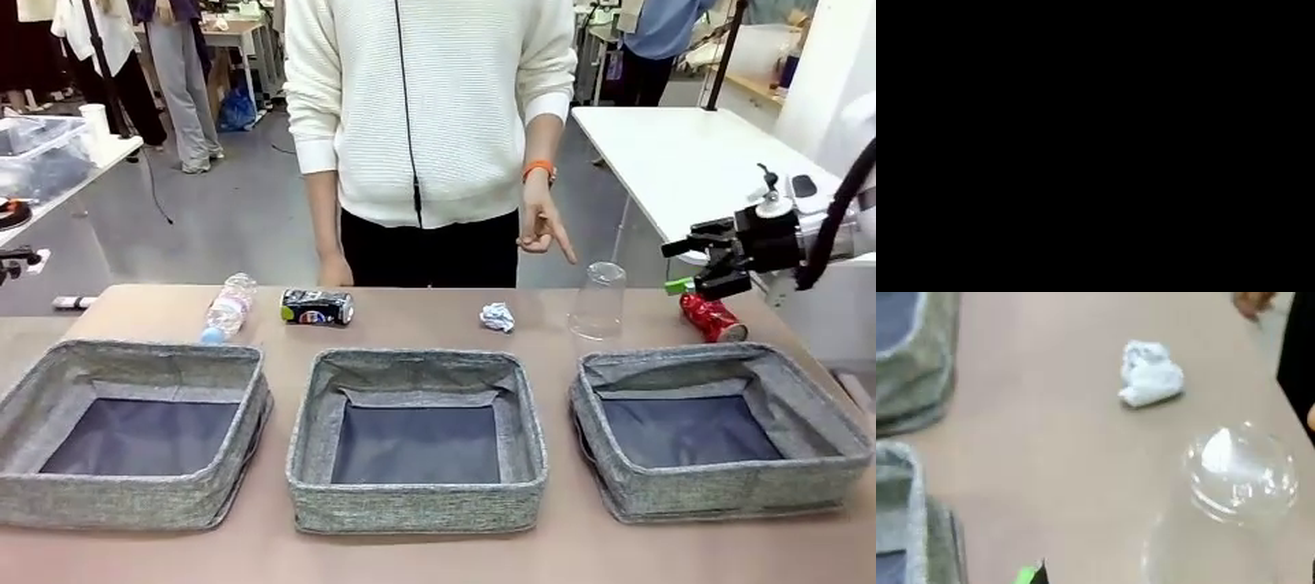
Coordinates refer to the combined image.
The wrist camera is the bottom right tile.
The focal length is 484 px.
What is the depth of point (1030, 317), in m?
0.454
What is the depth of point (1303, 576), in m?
0.302
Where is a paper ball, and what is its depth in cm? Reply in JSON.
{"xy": [1150, 372], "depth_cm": 37.4}
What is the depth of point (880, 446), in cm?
25.2
